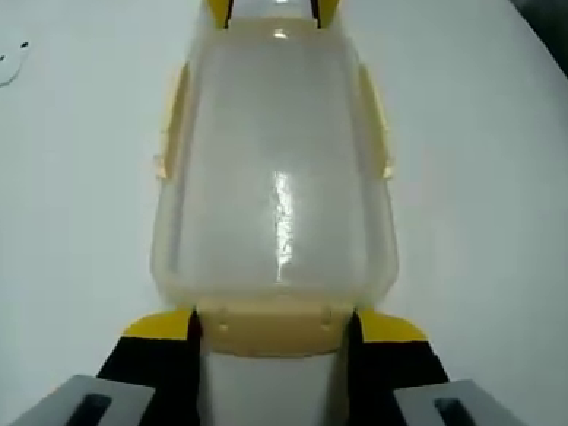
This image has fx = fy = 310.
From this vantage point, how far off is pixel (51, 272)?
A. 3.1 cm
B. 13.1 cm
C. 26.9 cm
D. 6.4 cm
B.

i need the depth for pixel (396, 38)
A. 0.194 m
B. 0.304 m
A.

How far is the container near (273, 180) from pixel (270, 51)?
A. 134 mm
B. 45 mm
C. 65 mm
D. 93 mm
D.

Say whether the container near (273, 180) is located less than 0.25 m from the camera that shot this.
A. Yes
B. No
A.

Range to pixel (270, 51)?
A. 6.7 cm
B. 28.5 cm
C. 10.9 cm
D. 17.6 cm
D.

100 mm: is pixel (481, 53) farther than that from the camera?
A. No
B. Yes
B.

